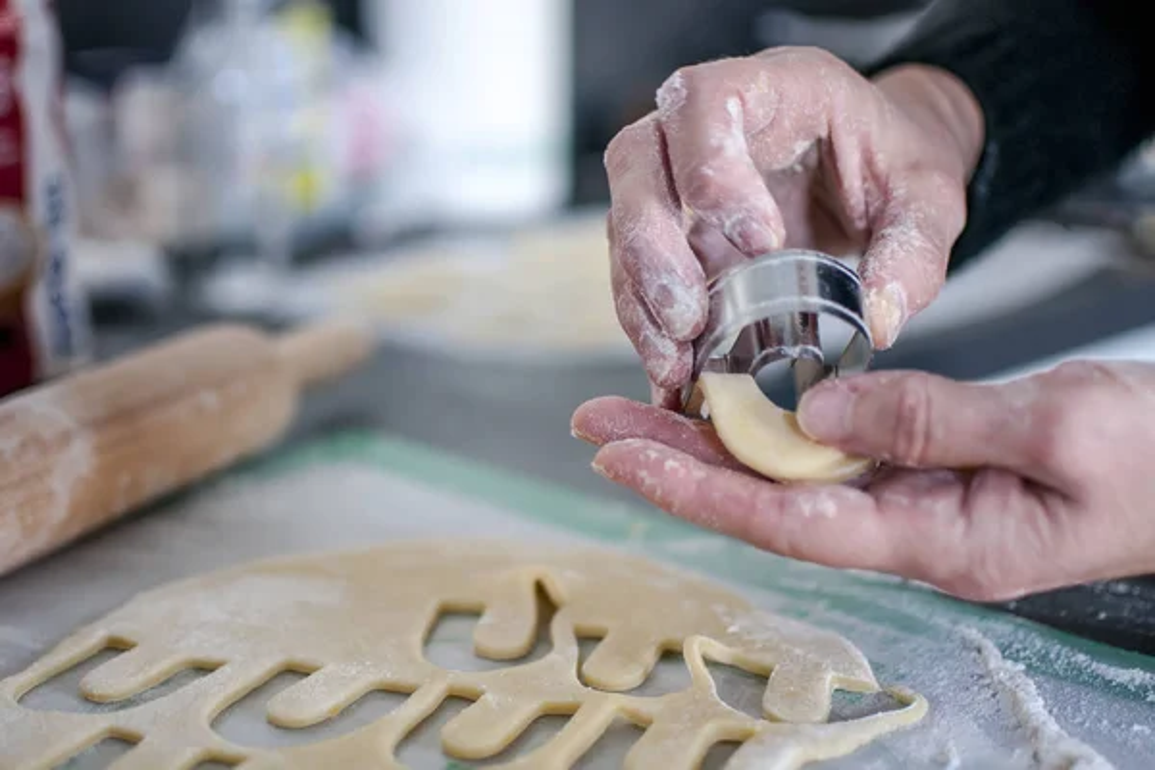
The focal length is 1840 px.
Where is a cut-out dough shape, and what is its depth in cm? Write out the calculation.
Position in the image: (770, 434)
Edge pixels: (697, 385), (849, 480)
Apparent size = sqrt((849 - 697)^2 + (480 - 385)^2) = 179 px
True size: about 5.0 cm
Depth = focal length * true size / apparent size = 1840 * 5.0 / 179 = 51.4 cm
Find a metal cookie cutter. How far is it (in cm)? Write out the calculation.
Position in the image: (780, 320)
Edge pixels: (695, 345), (861, 295)
Apparent size = sqrt((861 - 695)^2 + (345 - 295)^2) = 173 px
True size: about 4.8 cm
Depth = focal length * true size / apparent size = 1840 * 4.8 / 173 = 51.1 cm
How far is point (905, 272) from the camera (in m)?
0.538
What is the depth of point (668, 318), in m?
0.520
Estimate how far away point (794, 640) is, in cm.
56.5
